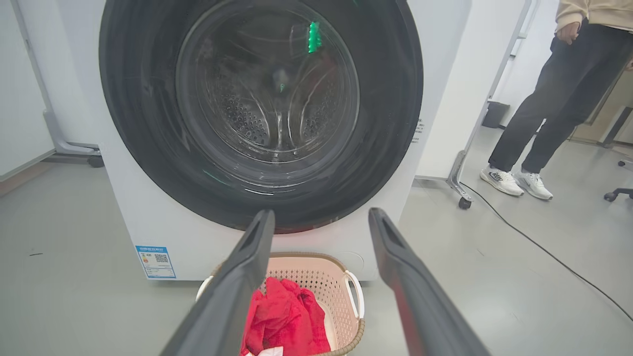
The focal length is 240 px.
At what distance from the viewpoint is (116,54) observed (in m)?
0.336

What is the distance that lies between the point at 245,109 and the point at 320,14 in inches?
7.90

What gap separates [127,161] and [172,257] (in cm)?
23.8

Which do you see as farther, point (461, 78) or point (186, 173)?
point (461, 78)

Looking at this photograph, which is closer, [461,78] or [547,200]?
[461,78]

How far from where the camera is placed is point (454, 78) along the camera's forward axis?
0.998 metres

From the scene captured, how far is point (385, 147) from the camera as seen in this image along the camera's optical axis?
0.416m

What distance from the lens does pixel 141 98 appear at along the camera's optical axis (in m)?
0.370

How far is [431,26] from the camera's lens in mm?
361

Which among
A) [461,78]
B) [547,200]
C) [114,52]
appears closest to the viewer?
[114,52]

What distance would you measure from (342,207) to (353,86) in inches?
8.59

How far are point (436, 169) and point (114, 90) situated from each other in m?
1.250

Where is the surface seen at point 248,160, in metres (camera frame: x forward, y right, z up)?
(0.468, -0.133, 0.055)

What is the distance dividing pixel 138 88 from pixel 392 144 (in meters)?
0.418

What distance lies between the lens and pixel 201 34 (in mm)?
361

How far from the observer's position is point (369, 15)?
0.324 metres

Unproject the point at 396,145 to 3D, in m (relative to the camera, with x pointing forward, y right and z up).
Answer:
(0.412, 0.136, 0.074)

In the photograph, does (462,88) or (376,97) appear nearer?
(376,97)

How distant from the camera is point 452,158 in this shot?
1.180 meters

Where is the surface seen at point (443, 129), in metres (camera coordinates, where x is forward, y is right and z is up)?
(1.110, 0.588, 0.275)

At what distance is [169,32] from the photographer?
344 millimetres

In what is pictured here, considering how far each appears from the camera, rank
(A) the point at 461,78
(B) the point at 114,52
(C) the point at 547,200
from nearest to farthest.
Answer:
(B) the point at 114,52, (A) the point at 461,78, (C) the point at 547,200

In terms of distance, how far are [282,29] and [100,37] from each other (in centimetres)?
26.1
